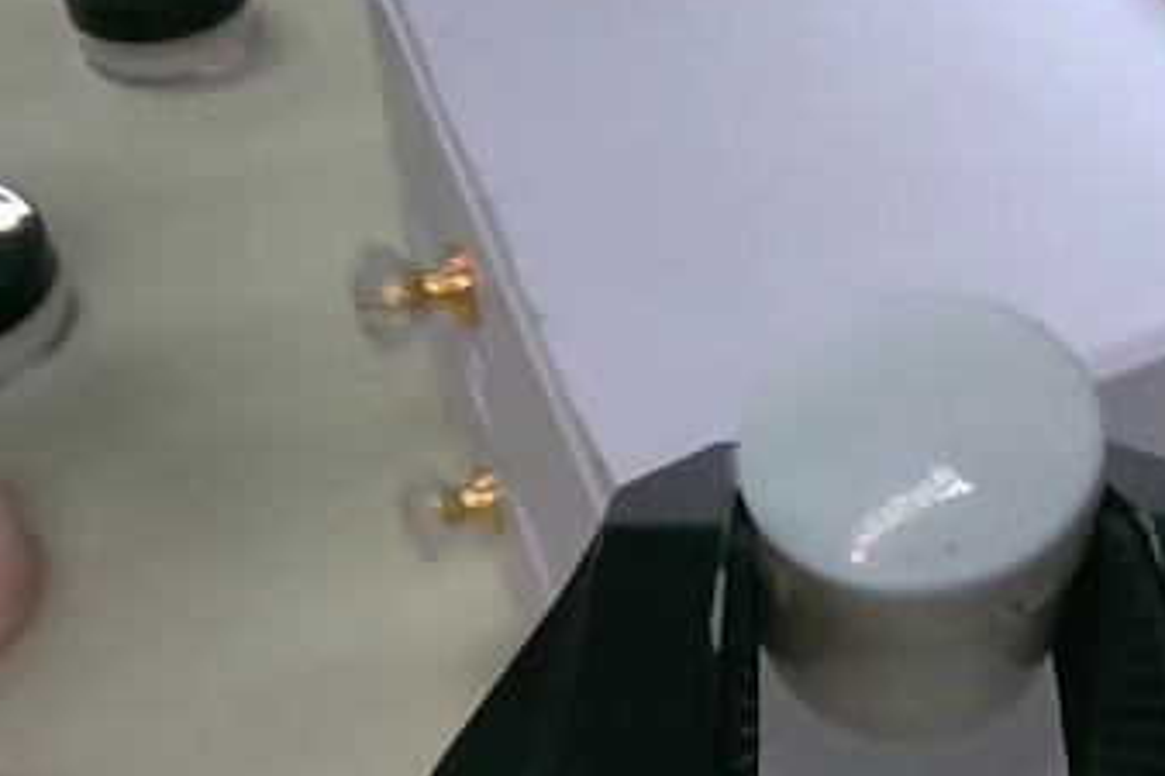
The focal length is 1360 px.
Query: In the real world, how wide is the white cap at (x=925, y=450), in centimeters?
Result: Roughly 2.1 cm.
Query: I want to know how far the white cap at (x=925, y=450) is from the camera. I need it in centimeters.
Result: Roughly 8.4 cm.
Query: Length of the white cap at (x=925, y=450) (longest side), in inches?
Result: Roughly 1.2 in.
